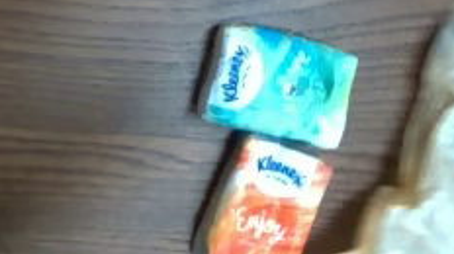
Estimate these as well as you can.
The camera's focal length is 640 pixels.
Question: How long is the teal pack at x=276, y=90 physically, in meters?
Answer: 0.076 m

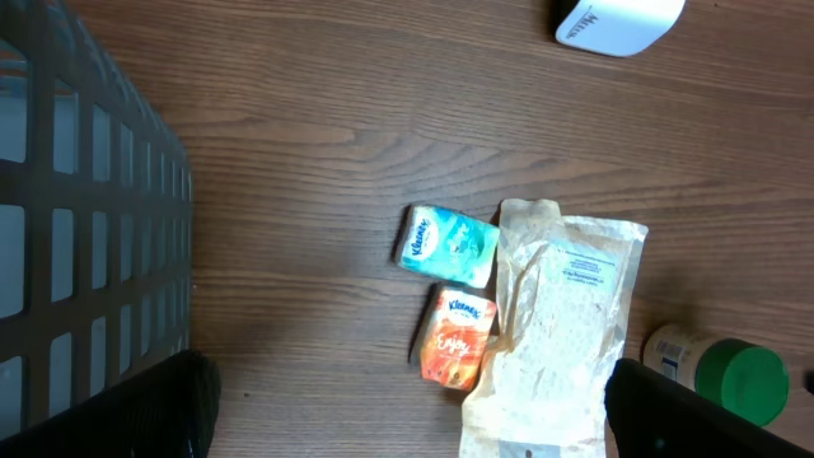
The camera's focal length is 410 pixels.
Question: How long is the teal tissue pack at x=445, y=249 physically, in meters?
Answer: 0.076 m

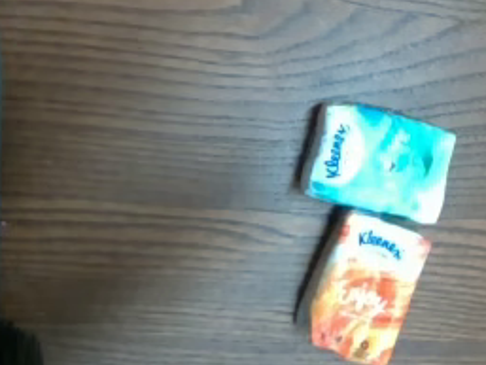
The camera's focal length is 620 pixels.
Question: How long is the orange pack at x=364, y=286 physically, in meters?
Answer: 0.075 m

